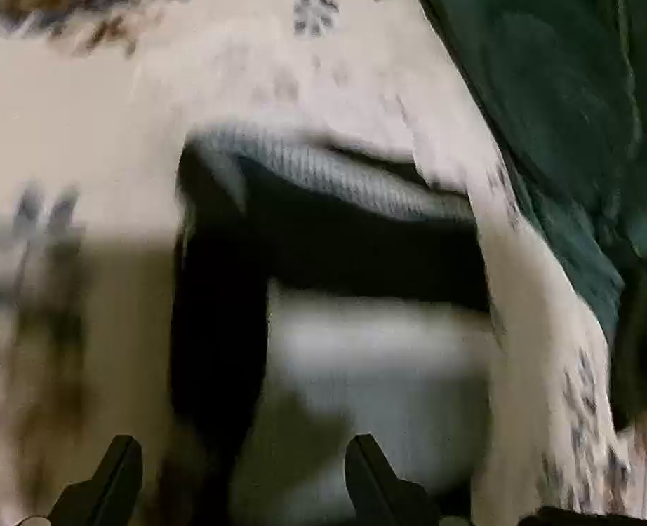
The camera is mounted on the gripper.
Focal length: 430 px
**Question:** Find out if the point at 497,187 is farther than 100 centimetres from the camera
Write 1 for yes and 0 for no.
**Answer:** 0

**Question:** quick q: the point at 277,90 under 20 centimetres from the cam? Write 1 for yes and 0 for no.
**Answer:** 0

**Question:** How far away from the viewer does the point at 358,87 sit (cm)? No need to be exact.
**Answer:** 34 centimetres

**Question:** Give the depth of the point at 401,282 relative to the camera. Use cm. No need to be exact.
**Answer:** 27 centimetres

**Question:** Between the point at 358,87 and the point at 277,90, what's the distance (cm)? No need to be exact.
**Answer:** 9 centimetres

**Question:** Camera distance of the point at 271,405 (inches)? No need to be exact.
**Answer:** 8 inches

